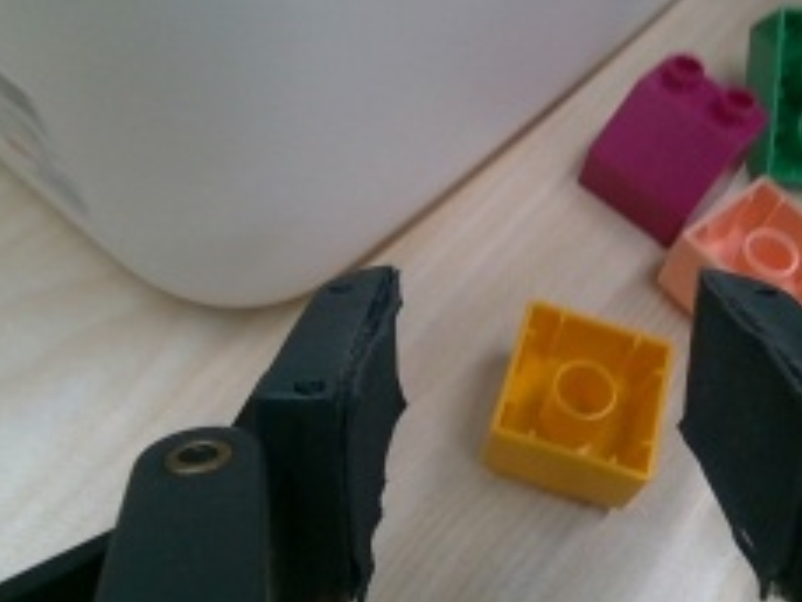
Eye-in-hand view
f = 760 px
Scanning this photo from top to bottom, which of the orange block seen at 572,432 or the magenta brick seen at 677,138 do you reach last?

The orange block.

Which is nearer to bumping into the top border of the picture: the magenta brick seen at 677,138 or the orange block seen at 572,432?

The magenta brick.

Does hugging the right side of the frame give more or less clearance from the orange block seen at 572,432 than hugging the left side?

Less.

Which direction, right or left, would you tug the orange block seen at 572,432 to get it farther from the middle of the image?

Right.

